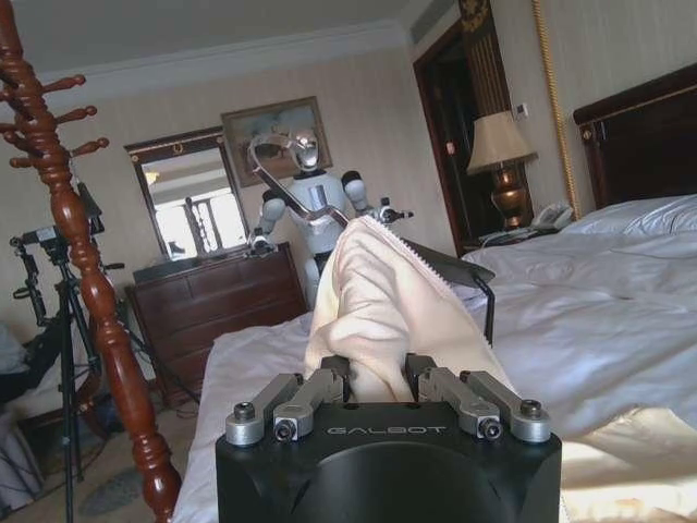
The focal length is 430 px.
The picture puts point (594, 88) at a depth of 2.19 metres.
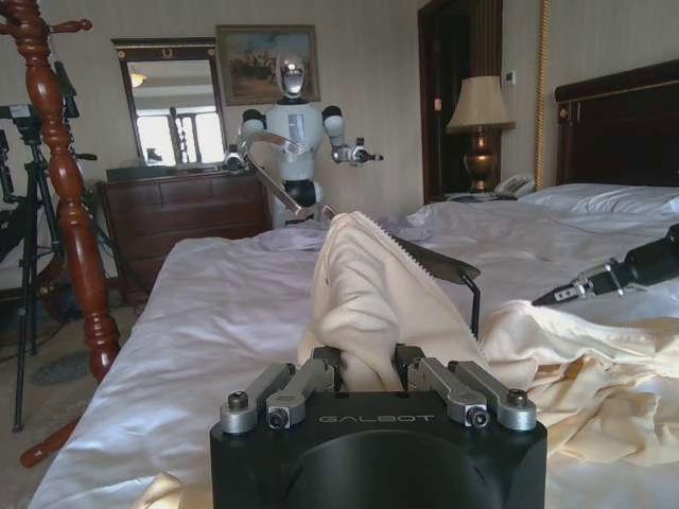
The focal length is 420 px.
The picture puts point (546, 27) at a depth of 2.37 metres.
